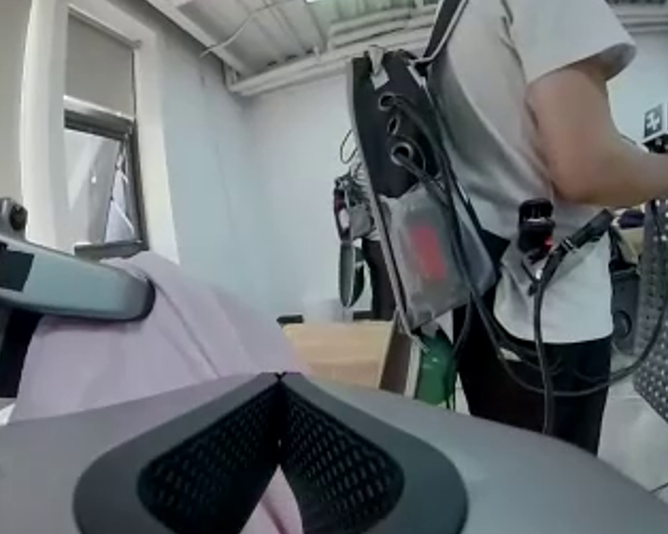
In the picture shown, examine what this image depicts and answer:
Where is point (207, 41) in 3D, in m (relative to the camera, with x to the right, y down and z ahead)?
(-0.957, -1.745, 2.012)

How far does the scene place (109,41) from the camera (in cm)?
143.5

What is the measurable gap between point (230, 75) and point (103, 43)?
52.15 inches

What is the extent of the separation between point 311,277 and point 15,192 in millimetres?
2435

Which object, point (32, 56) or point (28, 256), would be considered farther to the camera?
point (32, 56)

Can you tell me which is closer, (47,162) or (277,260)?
(47,162)

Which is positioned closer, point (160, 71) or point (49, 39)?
point (49, 39)

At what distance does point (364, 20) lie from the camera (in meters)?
2.251

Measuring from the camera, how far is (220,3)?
1.807m

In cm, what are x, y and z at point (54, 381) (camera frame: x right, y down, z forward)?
(-12.8, 5.9, 11.7)

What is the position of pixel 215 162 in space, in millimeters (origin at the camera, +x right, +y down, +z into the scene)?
(-922, -812, 2332)

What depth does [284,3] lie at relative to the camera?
6.459 feet

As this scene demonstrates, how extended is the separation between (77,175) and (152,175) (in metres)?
0.460

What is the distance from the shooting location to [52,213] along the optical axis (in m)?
1.035

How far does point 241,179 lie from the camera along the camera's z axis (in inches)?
106.79

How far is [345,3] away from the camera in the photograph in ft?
6.917

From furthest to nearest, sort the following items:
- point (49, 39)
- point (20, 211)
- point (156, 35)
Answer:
point (156, 35), point (49, 39), point (20, 211)

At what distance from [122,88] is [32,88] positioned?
2.412 feet

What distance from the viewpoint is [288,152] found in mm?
2943

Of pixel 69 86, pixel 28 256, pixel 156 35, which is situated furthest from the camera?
pixel 156 35

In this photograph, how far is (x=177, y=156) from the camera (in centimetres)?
188.0

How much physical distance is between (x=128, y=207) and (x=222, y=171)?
2.796ft

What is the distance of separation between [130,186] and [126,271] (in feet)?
6.850
